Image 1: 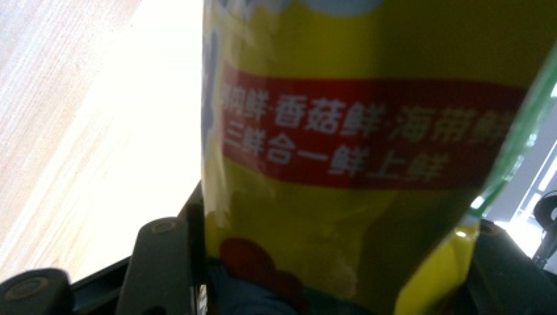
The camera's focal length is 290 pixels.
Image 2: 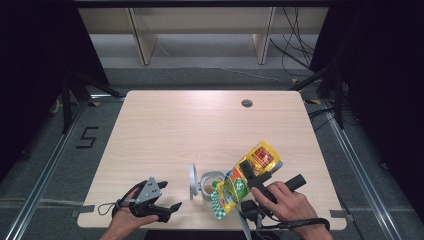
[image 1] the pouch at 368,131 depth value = 2.0 inches.
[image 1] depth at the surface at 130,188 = 13.5 inches.
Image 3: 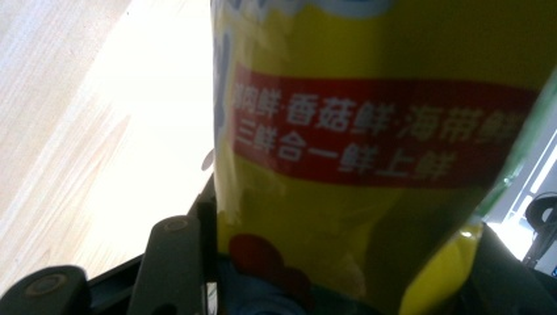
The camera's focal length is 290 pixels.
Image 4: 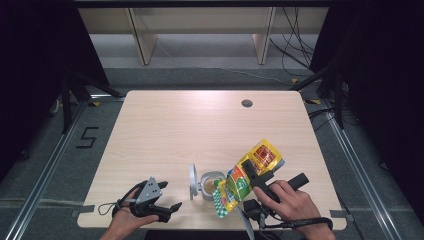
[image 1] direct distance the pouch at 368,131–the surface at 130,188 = 13.8 inches.
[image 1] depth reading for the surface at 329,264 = 2.4 inches.
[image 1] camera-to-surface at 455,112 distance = 1.9 inches.
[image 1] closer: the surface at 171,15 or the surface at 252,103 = The surface at 252,103.
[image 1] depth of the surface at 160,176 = 15.5 inches.
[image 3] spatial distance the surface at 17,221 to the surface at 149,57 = 6.8 inches.
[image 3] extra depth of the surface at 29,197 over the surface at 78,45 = 1.3 inches.
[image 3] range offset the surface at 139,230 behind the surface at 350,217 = 15.7 inches.
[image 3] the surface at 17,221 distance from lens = 9.1 inches.
